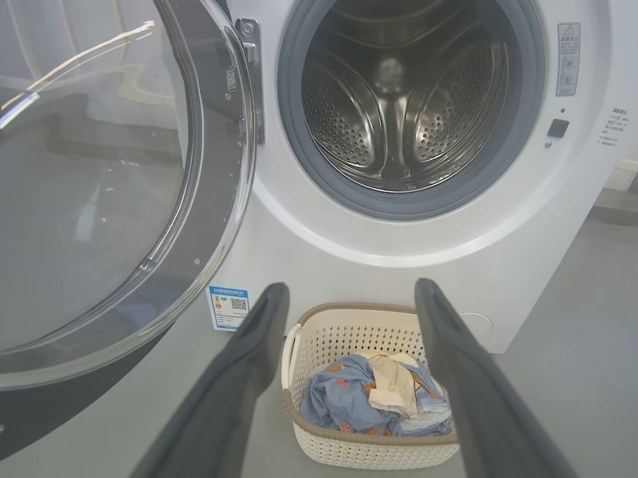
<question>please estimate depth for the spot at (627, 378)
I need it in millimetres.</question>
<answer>Its depth is about 573 mm.</answer>
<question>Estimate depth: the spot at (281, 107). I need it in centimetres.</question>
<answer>It's roughly 40.4 cm from the lens.</answer>
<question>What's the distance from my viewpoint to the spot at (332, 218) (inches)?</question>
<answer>19.1 in from the camera.</answer>
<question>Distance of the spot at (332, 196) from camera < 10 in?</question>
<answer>no</answer>
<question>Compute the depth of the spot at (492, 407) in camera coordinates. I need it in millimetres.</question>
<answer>It's roughly 63 mm from the lens.</answer>
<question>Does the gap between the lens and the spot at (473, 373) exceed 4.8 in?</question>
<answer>no</answer>
